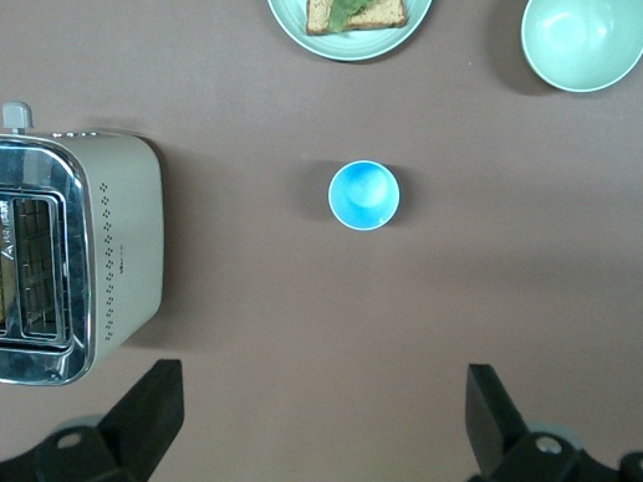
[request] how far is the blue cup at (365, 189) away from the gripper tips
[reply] 44.6 centimetres.
